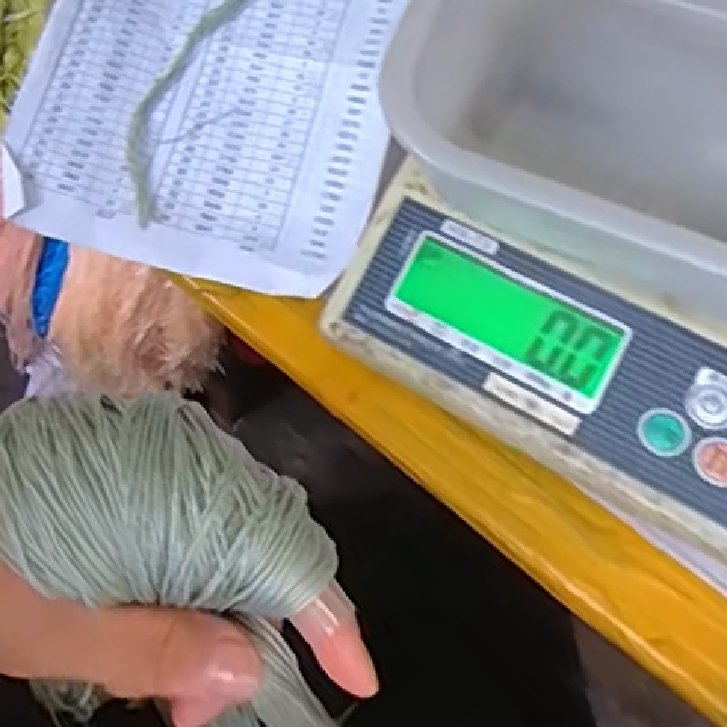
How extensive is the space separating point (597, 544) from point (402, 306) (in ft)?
0.412

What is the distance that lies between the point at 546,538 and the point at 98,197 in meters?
0.269

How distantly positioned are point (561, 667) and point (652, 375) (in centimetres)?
35.0

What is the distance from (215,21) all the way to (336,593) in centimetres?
33.8

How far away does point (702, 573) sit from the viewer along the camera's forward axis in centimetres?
42.8

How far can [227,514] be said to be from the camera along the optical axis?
254 mm

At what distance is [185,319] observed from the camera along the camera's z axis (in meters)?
0.684

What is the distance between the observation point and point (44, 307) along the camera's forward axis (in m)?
0.695

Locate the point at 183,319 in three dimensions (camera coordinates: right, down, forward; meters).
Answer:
(-0.144, -0.035, 0.683)

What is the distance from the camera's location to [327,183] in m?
0.461

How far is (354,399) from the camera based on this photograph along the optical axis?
1.421ft

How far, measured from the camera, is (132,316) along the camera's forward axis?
654 millimetres

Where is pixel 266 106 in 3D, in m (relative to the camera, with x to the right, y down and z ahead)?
(-0.053, -0.143, 0.466)

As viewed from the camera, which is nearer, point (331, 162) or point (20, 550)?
point (20, 550)

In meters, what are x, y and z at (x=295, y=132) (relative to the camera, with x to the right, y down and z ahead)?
(-0.037, -0.127, 0.463)

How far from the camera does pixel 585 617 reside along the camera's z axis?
42.2 cm

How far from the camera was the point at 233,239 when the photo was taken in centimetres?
44.7

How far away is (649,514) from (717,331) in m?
0.081

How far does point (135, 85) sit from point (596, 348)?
10.64 inches
